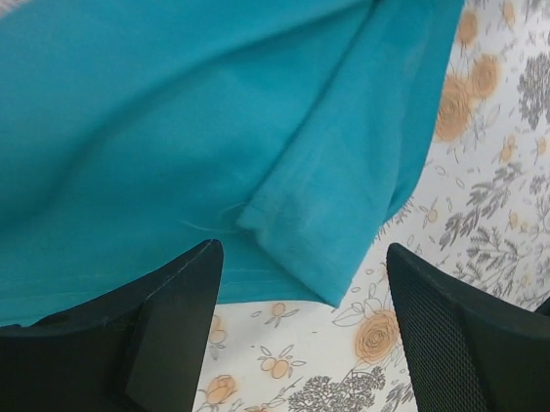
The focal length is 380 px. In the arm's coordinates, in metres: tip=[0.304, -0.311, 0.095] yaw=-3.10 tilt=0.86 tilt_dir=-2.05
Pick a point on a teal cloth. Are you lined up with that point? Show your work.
Teal cloth: at (244, 106)
Spot straight below the gripper: (252, 225)
Gap right in the picture ≈ -0.003 m
Gap up in the picture ≈ 0.058 m
Picture right, in the arm's axes = (cos(yaw), sin(yaw)) = (cos(-3.10), sin(-3.10)) = (-0.999, -0.042)
Picture up, in the arm's axes = (-sin(yaw), cos(yaw)) = (0.042, -0.999)
Move = gap right × picture right + gap up × picture up = -0.003 × (-0.999, -0.042) + 0.058 × (0.042, -0.999) = (0.005, -0.058) m
Goal = tip + move = (0.304, -0.311) + (0.005, -0.058) = (0.309, -0.369) m
Length of the move = √(0.005² + (-0.058)²) = 0.058 m
Lined up (within 0.02 m)? 0.058 ≥ 0.02, so no
